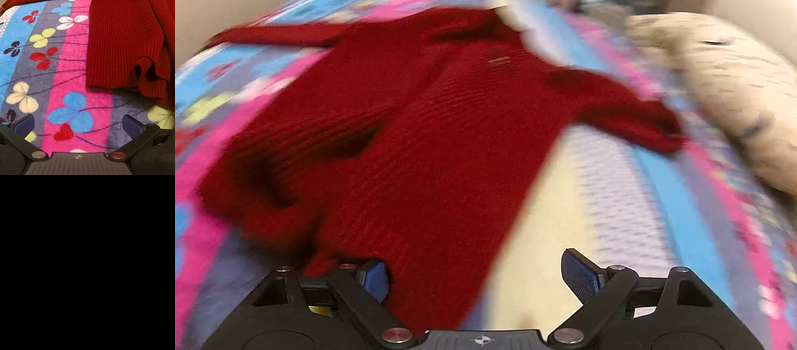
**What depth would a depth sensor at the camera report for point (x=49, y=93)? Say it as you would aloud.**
nine inches

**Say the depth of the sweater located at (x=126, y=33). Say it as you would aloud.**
eleven inches

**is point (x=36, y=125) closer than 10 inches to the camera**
yes

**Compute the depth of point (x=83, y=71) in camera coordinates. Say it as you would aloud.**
ten inches

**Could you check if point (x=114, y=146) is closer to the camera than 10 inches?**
yes

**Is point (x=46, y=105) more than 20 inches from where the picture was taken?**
no

